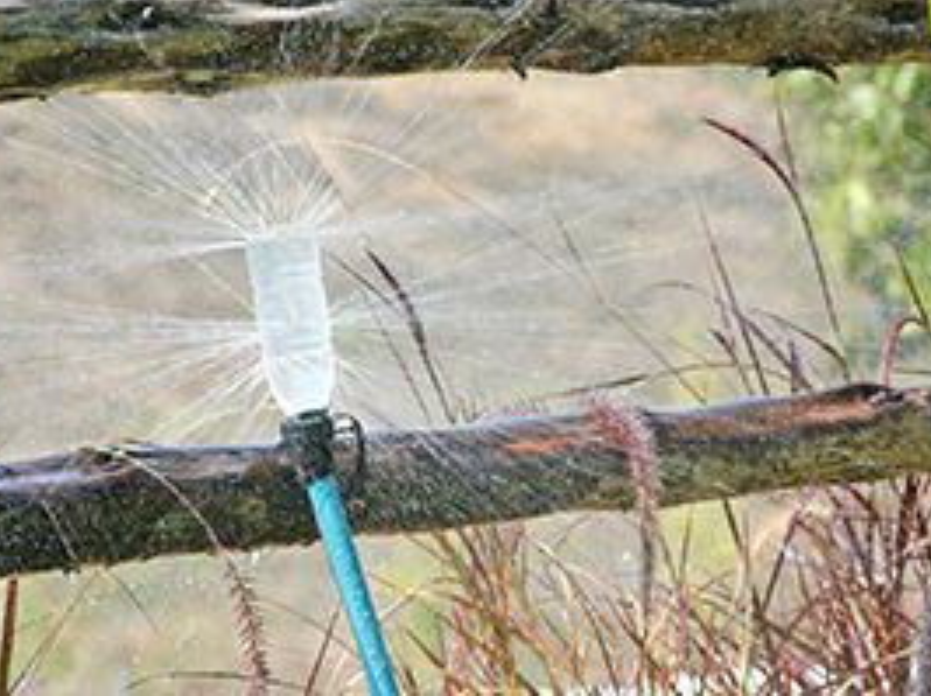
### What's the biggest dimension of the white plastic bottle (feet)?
0.6 ft.

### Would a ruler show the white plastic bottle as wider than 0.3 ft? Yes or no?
No.

